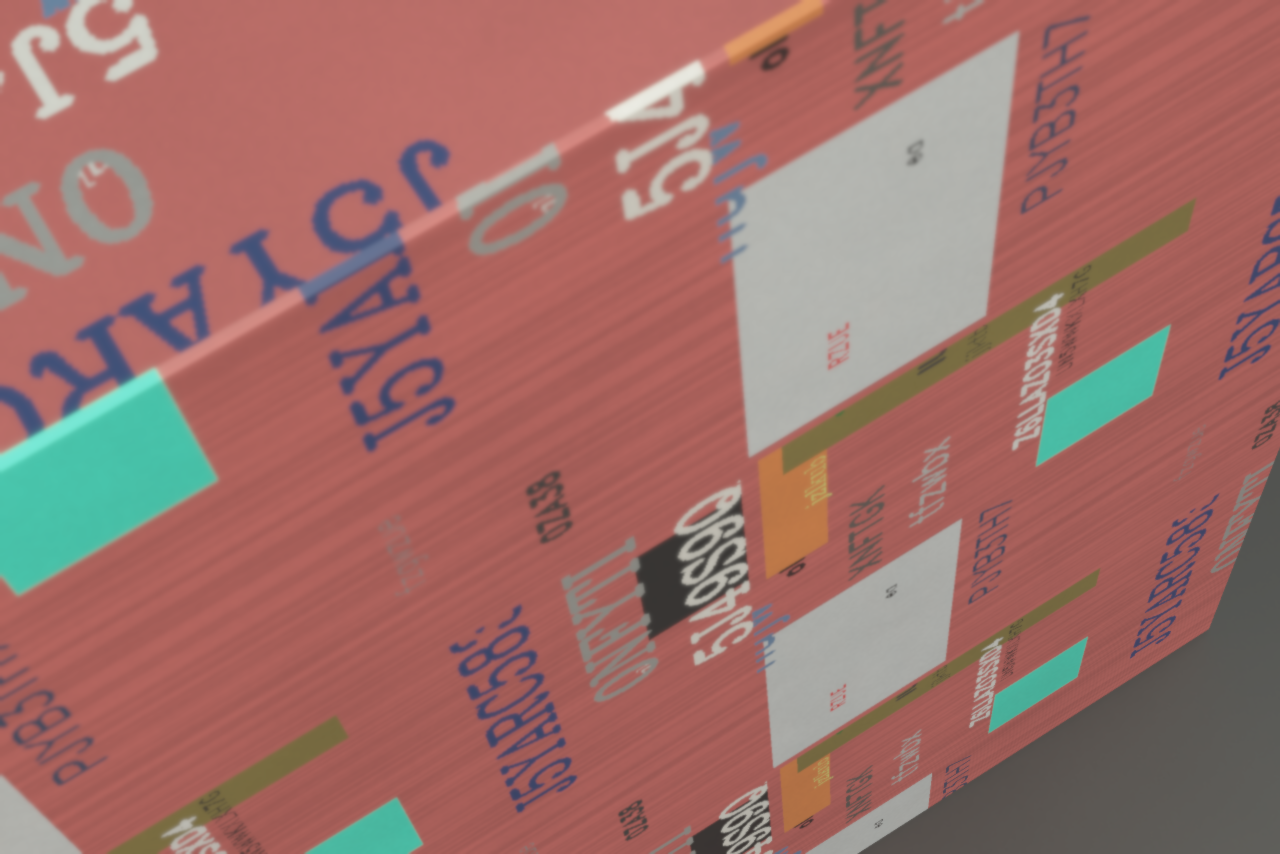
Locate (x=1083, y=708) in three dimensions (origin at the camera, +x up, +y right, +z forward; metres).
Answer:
(-0.052, 0.082, 0.455)

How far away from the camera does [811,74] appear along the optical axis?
209 mm

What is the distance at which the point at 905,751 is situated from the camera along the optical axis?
1.338 feet

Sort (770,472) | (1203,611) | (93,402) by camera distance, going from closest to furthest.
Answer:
(93,402), (770,472), (1203,611)

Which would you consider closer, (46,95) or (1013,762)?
(46,95)

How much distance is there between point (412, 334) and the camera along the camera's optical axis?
207mm

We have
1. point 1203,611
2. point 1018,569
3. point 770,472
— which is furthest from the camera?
point 1203,611

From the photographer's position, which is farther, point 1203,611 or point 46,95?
point 1203,611

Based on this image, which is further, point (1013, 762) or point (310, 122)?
point (1013, 762)

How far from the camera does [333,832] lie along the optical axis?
0.290 meters

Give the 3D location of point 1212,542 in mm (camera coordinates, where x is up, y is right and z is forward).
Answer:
(-19, 96, 410)

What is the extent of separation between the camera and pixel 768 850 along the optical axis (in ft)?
1.343

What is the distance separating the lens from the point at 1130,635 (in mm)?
430

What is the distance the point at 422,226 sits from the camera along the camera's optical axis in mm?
195

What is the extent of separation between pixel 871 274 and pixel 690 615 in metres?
0.065

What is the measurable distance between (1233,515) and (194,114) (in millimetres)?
248

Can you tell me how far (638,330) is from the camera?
229 millimetres

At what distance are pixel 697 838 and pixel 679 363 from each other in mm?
156

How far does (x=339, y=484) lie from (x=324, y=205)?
0.034 m

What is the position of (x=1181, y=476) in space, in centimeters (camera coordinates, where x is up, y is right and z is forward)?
(-0.7, 8.2, 36.9)

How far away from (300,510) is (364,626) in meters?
0.030

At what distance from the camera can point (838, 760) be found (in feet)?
1.276

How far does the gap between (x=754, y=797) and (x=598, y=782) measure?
0.055 m
